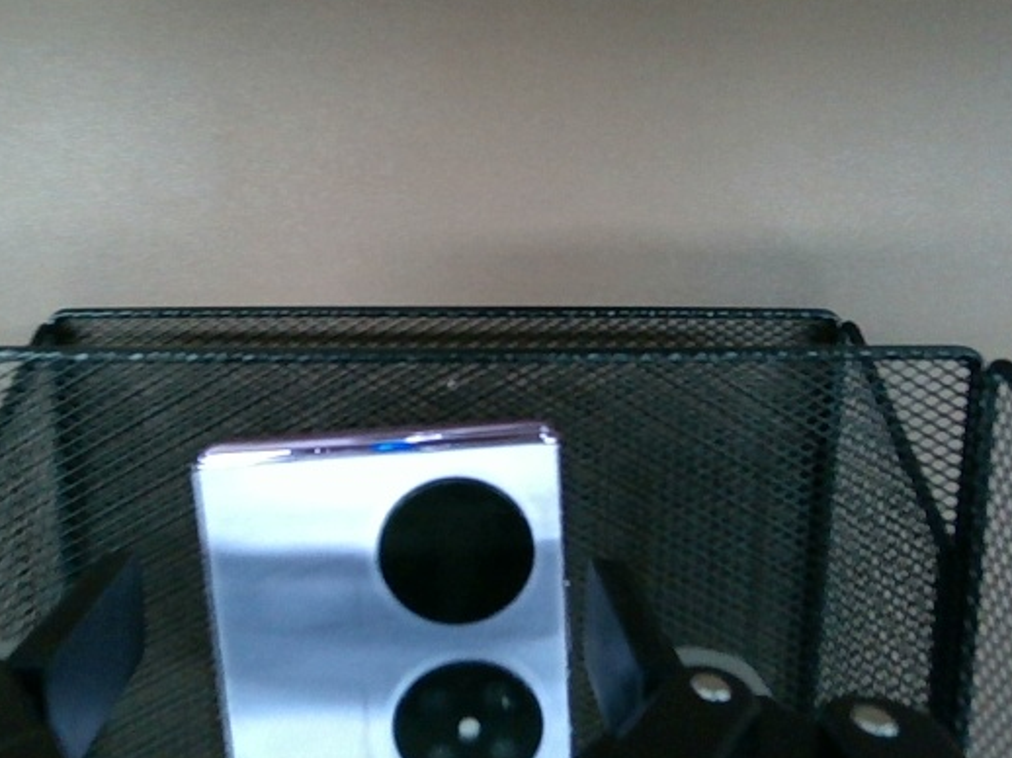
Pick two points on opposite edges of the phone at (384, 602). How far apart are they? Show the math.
True span ≈ 7.3 cm
Opposite edges: (212, 611), (567, 593)
Apparent span = √((567 − 212)² + (611 − 593)²) = 355 px
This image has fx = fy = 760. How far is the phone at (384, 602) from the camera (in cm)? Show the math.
Distance = focal length × true span ÷ apparent span = 760 × 7.3 ÷ 355 = 15.6 cm
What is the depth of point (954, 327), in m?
0.23
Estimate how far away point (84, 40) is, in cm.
22.5
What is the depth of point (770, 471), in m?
0.24
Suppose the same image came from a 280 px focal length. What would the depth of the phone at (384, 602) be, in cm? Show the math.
Distance = focal length × true span ÷ apparent span = 280 × 7.3 ÷ 355 = 5.8 cm
